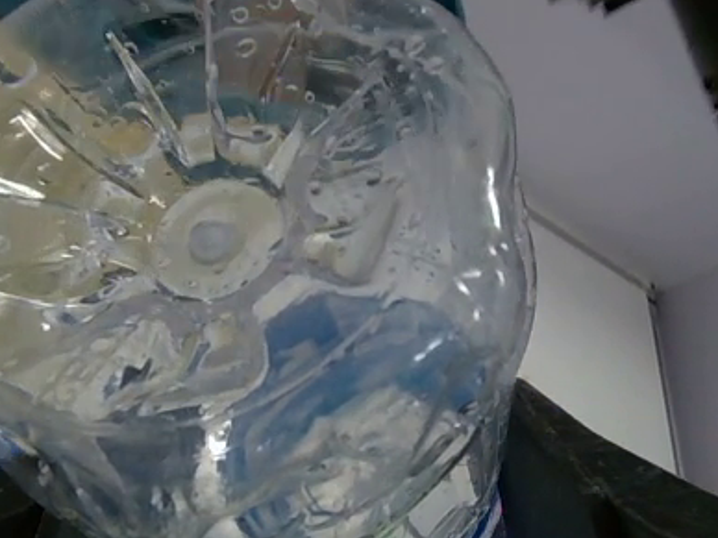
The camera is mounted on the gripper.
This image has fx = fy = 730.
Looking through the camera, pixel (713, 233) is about 94 cm away.
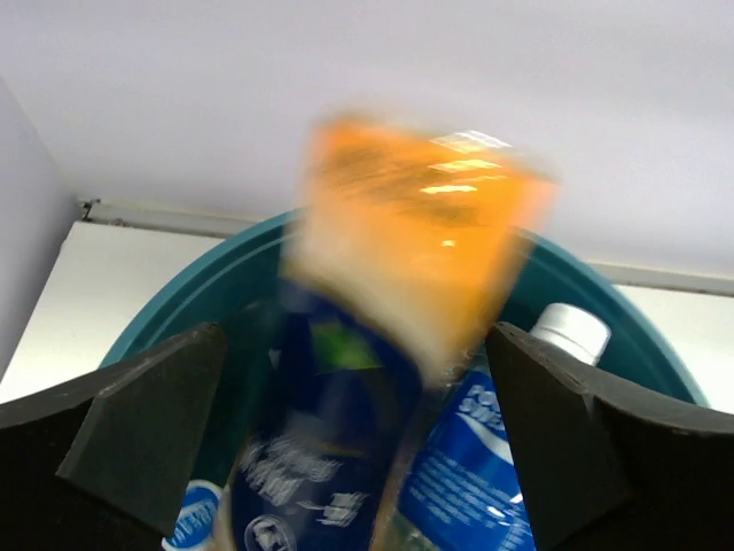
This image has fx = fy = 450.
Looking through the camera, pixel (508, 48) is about 35 cm away.
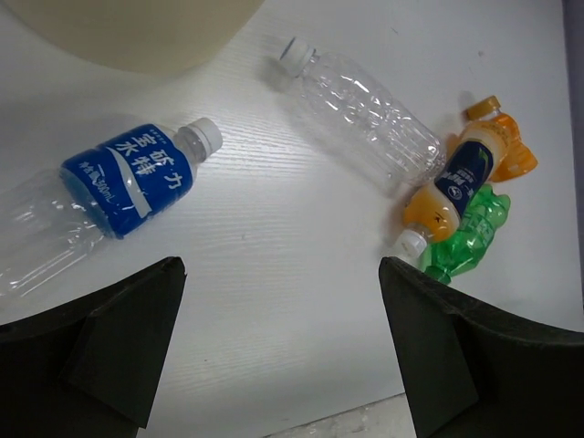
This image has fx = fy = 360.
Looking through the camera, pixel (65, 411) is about 7 cm away.
